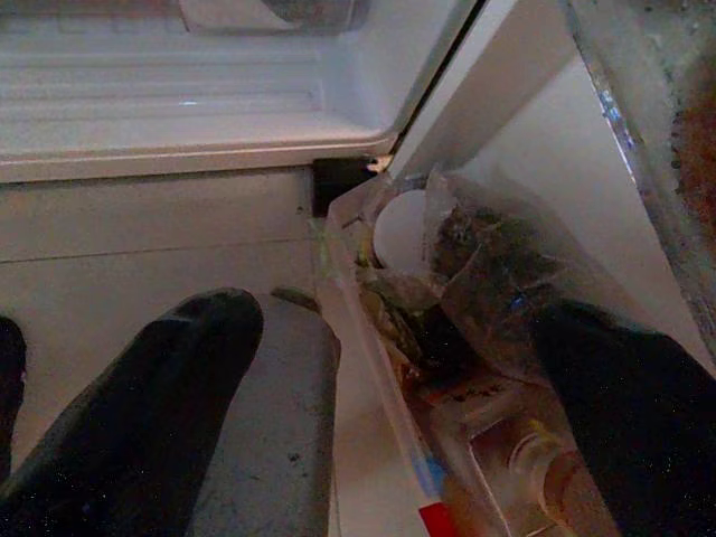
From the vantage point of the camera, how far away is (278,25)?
424mm

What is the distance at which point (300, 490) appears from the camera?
102 mm

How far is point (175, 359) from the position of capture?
0.226ft

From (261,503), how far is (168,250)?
45.2 centimetres

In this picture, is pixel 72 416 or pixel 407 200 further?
pixel 407 200

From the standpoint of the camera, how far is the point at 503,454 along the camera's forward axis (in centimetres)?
22.2

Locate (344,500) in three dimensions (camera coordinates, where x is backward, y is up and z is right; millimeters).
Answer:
(-503, -263, -17)

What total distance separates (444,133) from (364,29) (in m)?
0.178

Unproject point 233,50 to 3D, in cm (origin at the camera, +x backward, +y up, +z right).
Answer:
(-42.0, 19.6, -11.6)

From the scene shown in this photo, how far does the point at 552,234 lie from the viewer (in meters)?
0.272

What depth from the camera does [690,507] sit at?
2.39 inches

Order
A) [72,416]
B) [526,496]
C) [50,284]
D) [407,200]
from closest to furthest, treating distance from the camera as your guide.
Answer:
1. [72,416]
2. [526,496]
3. [407,200]
4. [50,284]

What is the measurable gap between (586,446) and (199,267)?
18.70 inches

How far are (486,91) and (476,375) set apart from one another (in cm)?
17.9

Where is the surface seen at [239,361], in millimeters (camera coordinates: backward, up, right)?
(-92, -20, -24)

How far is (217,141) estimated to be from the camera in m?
0.491

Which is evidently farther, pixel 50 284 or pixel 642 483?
pixel 50 284

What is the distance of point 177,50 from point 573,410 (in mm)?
443

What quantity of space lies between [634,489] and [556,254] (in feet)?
0.681

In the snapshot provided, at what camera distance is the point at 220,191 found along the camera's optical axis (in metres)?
0.504

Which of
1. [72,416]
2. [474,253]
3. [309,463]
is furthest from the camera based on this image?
[474,253]

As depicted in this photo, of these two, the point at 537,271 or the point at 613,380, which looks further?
the point at 537,271

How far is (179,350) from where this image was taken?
0.070 metres
